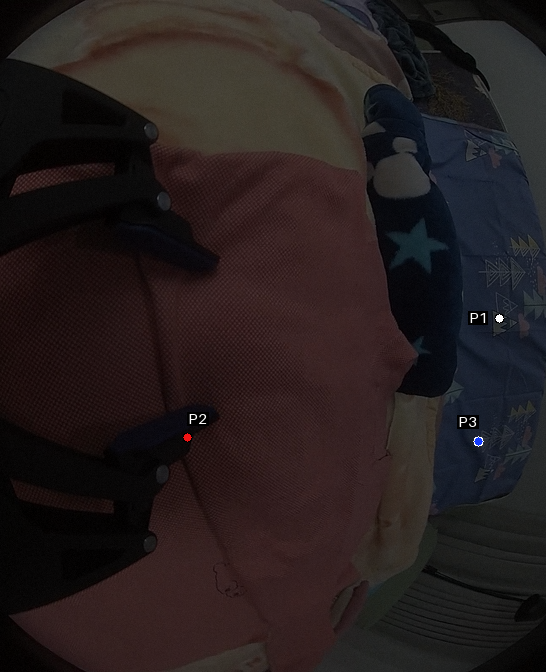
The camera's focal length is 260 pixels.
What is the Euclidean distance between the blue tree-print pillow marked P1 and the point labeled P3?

It comes to 0.453 m.

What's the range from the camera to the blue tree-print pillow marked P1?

The camera is 0.610 m from the blue tree-print pillow marked P1.

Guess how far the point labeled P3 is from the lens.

Roughly 0.678 m.

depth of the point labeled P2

0.082 m.

